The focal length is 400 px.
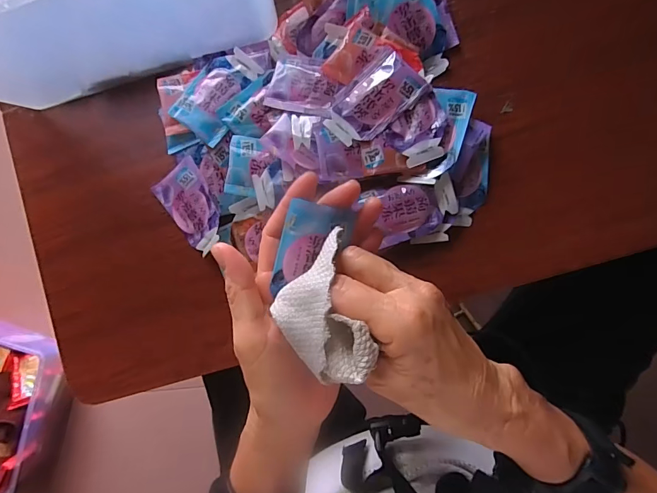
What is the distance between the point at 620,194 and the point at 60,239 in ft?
1.55

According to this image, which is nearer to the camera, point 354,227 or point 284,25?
point 354,227

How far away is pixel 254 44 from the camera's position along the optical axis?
33.3cm

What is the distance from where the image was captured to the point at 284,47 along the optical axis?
33.0 centimetres

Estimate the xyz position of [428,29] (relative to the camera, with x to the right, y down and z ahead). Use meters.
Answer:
(0.079, -0.170, 0.310)

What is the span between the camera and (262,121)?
1.062 feet

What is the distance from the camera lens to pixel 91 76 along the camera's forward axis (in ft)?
1.10

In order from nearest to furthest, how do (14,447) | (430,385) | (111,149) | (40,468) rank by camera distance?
(430,385) → (111,149) → (14,447) → (40,468)

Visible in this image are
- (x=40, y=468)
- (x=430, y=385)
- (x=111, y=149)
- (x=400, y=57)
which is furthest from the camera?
(x=40, y=468)

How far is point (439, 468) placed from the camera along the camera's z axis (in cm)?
31.7

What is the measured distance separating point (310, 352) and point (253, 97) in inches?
8.47

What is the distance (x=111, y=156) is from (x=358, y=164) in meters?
0.22

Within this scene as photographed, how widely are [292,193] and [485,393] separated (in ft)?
0.52

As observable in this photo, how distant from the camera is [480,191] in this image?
0.31m

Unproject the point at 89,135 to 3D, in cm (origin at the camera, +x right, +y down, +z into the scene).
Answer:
(-21.2, -9.9, 35.3)

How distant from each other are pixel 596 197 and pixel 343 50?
0.731 feet

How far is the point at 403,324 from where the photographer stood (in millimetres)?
206

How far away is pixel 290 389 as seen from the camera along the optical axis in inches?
9.45

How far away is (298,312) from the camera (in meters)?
0.22

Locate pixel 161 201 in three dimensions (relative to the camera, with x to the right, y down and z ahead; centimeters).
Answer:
(-14.6, -3.9, 34.7)

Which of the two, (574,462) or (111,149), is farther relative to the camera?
(111,149)

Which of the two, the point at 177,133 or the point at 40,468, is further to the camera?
the point at 40,468
